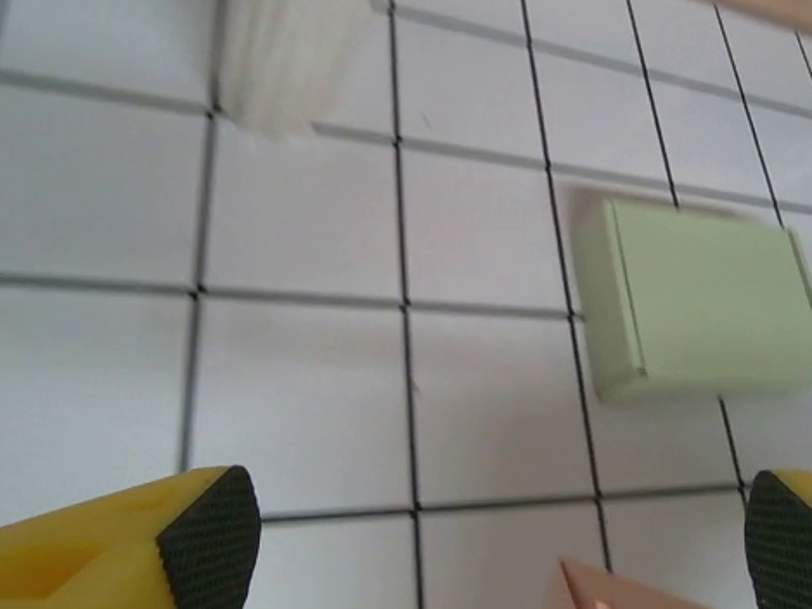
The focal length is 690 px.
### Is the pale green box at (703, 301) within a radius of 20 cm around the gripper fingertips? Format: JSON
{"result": false}

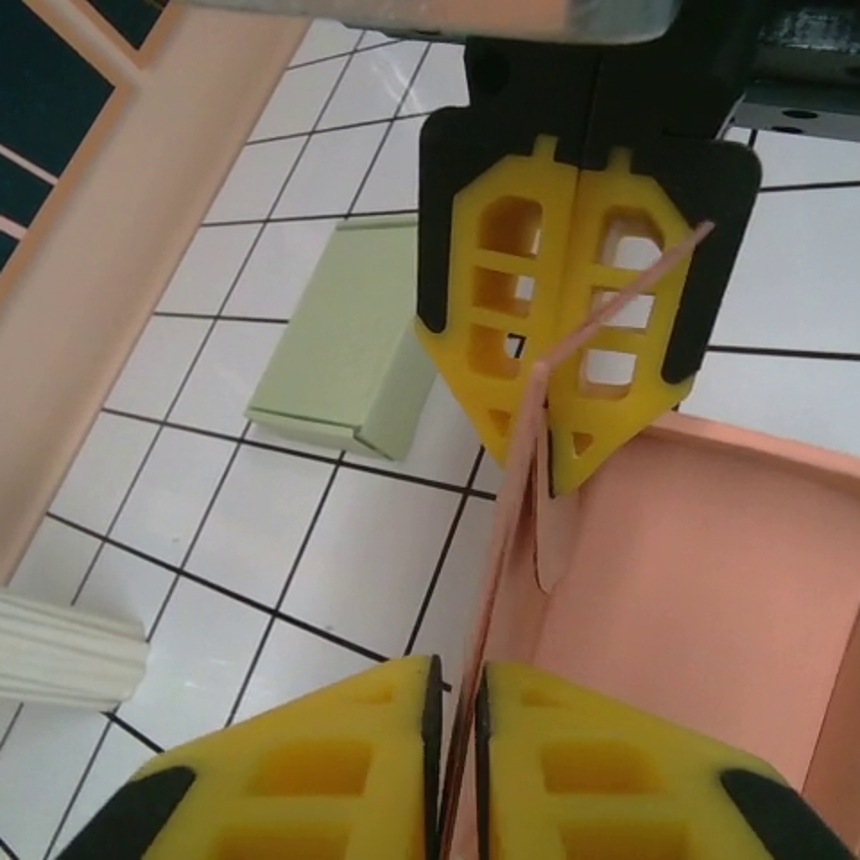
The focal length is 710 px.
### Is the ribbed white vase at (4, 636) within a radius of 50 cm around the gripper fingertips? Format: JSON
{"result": true}

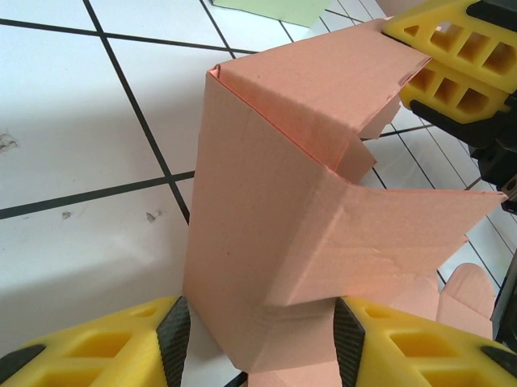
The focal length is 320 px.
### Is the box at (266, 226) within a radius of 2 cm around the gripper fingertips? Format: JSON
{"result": false}

